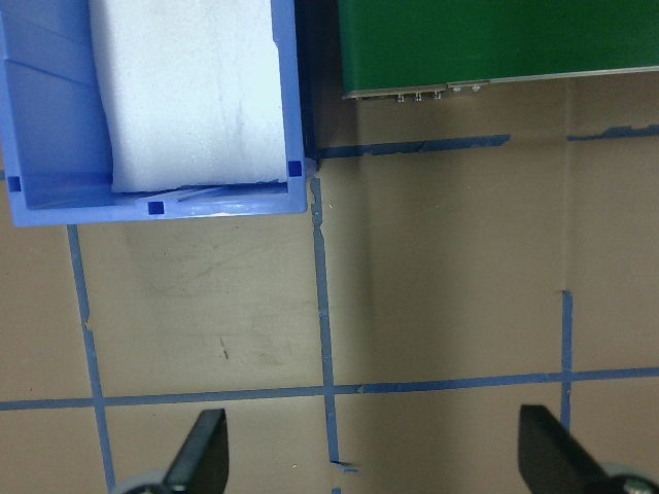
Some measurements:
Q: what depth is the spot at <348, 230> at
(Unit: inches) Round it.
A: About 18 inches.
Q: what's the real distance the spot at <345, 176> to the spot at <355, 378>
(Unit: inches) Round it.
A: About 8 inches.
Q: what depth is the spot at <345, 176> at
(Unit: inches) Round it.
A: About 18 inches.
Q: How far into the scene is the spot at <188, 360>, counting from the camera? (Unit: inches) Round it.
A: About 19 inches.
